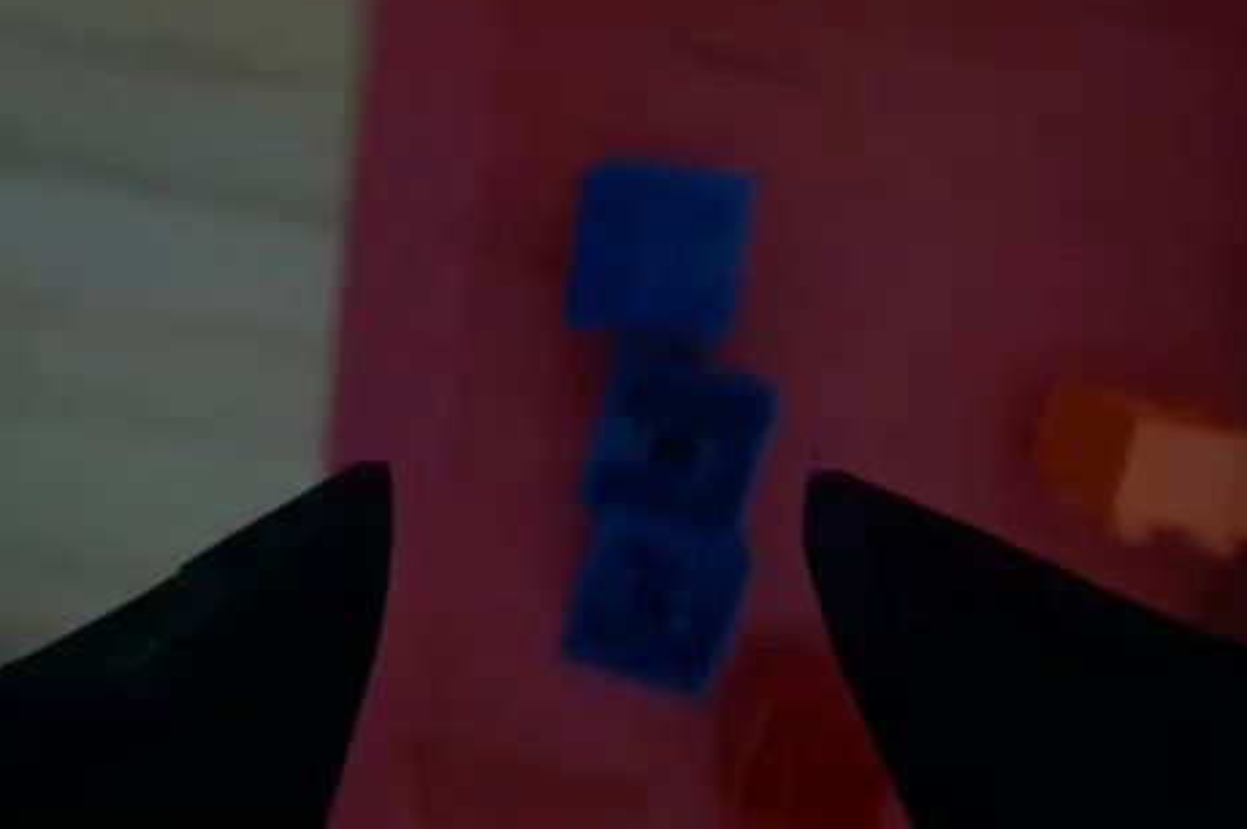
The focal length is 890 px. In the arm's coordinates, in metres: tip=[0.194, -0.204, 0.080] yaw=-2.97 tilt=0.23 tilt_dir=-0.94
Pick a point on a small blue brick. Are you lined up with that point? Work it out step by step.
Small blue brick: pixel (660, 245)
Where the gripper would land: (614, 391)
Offset right in the picture ≈ 0.008 m
Offset up in the picture ≈ 0.028 m
Picture right, in the arm's axes = (cos(yaw), sin(yaw)) = (cos(-2.97), sin(-2.97)) = (-0.985, -0.171)
Picture up, in the arm's axes = (-sin(yaw), cos(yaw)) = (0.171, -0.985)
Move = offset right * picture right + offset up * picture up = 0.008 * (-0.985, -0.171) + 0.028 * (0.171, -0.985) = (-0.003, -0.029) m
Target = tip + move = (0.194, -0.204) + (-0.003, -0.029) = (0.191, -0.233) m
Distance to move = sqrt((-0.003)^2 + (-0.029)^2) = 0.029 m
Lined up (within 0.02 m)? 0.029 >= 0.02, so no
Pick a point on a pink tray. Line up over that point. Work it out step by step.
Pink tray: pixel (996, 55)
Where the gripper would land: (614, 391)
Offset right in the picture ≈ 0.076 m
Offset up in the picture ≈ 0.066 m
Picture right, in the arm's axes = (cos(yaw), sin(yaw)) = (cos(-2.97), sin(-2.97)) = (-0.985, -0.171)
Picture up, in the arm's axes = (-sin(yaw), cos(yaw)) = (0.171, -0.985)
Move = offset right * picture right + offset up * picture up = 0.076 * (-0.985, -0.171) + 0.066 * (0.171, -0.985) = (-0.064, -0.078) m
Target = tip + move = (0.194, -0.204) + (-0.064, -0.078) = (0.130, -0.282) m
Distance to move = sqrt((-0.064)^2 + (-0.078)^2) = 0.101 m
Lined up before moving (within 0.02 m)? 0.101 >= 0.02, so no
